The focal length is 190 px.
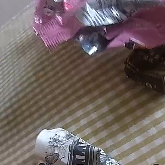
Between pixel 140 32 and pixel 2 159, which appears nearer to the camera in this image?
pixel 140 32

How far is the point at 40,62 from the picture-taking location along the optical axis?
245 millimetres

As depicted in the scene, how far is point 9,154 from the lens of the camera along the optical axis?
0.198 metres

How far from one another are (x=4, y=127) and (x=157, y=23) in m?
0.212

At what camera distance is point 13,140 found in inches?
8.04

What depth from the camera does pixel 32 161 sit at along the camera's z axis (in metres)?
0.176

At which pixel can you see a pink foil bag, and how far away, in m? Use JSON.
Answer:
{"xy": [129, 18], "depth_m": 0.153}

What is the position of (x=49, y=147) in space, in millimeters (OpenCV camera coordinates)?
(-26, 48, 134)

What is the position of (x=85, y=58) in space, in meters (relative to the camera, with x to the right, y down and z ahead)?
(0.004, -0.028, 0.211)

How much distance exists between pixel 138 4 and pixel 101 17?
0.117 feet

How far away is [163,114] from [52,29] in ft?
0.393

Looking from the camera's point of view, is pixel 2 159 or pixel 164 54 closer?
pixel 164 54

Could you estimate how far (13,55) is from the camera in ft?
0.967

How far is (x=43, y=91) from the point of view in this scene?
0.714 ft

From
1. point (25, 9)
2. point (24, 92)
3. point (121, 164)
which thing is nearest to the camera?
point (121, 164)

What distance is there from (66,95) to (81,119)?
0.035 meters

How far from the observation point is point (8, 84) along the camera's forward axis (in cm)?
26.1

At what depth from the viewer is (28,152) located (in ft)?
0.605
